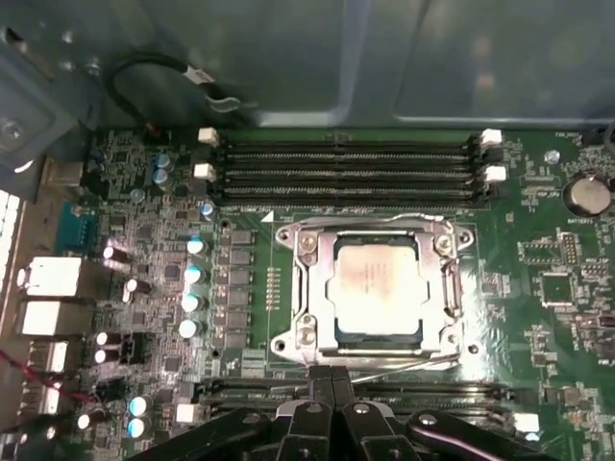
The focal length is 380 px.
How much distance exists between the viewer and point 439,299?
0.185m

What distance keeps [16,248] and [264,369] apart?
0.408 feet

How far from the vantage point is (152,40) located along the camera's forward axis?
156 mm

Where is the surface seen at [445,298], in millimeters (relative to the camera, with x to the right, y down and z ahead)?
(68, 31, 186)

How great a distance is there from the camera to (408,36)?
150mm

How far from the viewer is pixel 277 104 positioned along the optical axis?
202mm

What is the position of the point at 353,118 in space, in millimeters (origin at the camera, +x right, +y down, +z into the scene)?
(26, -64, 209)

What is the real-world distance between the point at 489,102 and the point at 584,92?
0.141 feet

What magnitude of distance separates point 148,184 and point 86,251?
1.86 inches

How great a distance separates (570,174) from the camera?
0.676 ft

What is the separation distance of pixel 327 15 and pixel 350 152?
78mm

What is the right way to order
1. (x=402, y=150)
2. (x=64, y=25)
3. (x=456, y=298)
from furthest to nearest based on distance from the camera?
1. (x=402, y=150)
2. (x=456, y=298)
3. (x=64, y=25)

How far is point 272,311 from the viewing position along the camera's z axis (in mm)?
192

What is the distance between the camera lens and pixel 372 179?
0.205m

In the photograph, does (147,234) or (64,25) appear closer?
(64,25)

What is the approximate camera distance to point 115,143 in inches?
8.53

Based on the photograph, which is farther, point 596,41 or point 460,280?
point 460,280

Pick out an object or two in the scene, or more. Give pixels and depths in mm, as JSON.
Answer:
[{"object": "motherboard", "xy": [144, 192], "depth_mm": 209}, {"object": "cpu", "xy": [374, 284], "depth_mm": 186}]
